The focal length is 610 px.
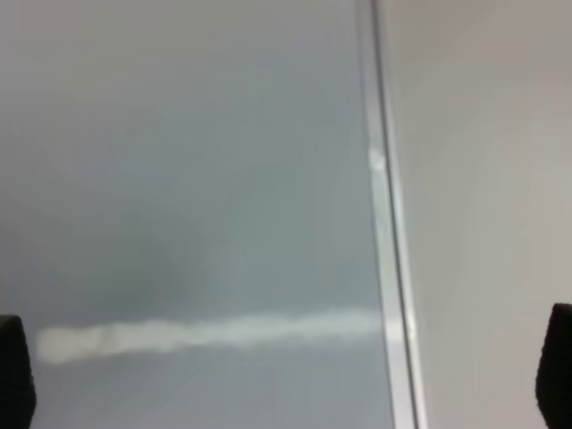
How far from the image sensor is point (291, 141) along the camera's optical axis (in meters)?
0.37

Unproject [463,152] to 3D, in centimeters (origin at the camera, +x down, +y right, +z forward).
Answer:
(-3.7, 10.8, 37.8)

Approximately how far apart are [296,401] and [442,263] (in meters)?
0.11

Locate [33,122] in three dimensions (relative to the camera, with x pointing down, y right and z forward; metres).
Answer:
(-0.055, -0.151, 0.364)

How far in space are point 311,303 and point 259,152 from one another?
0.10 metres

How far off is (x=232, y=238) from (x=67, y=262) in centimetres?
9.2

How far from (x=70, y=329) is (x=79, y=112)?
0.13 metres

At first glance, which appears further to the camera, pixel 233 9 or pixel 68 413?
pixel 233 9

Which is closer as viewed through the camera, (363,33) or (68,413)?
(68,413)

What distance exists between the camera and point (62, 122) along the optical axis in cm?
36.5

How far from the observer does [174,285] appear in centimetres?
33.7

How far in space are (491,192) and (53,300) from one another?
0.846 feet

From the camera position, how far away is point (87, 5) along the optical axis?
1.289 ft

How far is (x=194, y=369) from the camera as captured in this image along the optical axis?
1.060ft

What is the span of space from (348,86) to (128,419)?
23.2cm

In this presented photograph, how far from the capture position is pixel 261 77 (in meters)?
0.38

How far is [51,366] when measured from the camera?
12.53 inches

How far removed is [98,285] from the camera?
0.33m

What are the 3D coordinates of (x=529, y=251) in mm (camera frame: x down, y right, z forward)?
(21, 140, 359)

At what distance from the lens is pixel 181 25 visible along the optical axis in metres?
0.39
